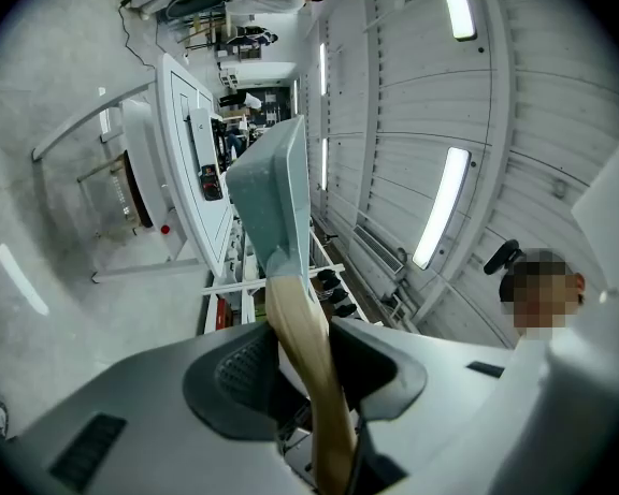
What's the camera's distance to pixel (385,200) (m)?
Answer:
approximately 2.5 meters
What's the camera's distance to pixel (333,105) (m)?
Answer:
approximately 3.2 meters
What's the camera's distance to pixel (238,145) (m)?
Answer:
approximately 3.5 meters
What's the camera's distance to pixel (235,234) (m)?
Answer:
approximately 3.0 meters
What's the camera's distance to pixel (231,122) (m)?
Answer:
approximately 3.7 meters
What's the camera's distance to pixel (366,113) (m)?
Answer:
approximately 2.0 meters
